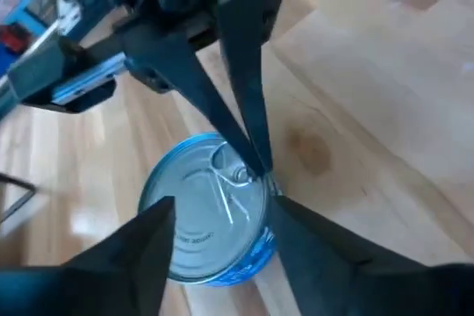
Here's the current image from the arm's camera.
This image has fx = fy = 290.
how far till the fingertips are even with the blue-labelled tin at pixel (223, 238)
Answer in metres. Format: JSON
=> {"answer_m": 0.02}
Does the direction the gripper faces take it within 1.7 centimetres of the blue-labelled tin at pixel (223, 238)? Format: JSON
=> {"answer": false}
